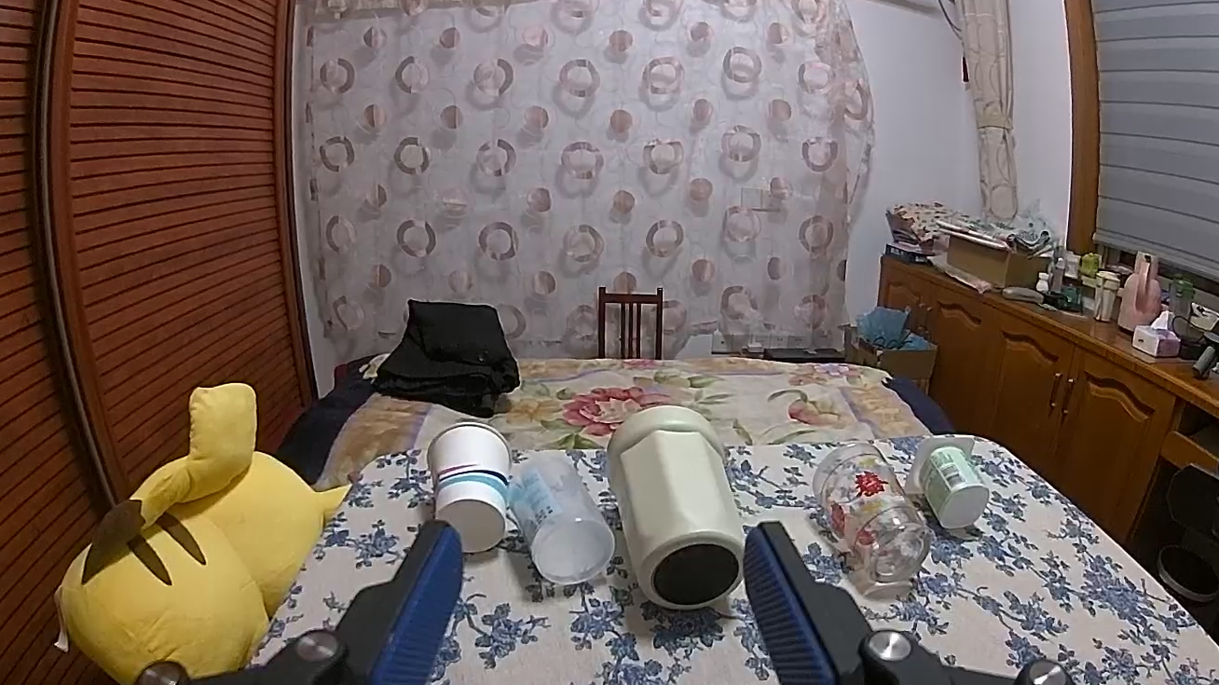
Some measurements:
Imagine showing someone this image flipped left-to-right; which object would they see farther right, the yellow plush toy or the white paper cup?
the yellow plush toy
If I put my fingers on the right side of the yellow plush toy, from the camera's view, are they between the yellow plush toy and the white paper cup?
yes
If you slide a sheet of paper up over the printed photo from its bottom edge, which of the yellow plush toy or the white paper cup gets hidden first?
the yellow plush toy
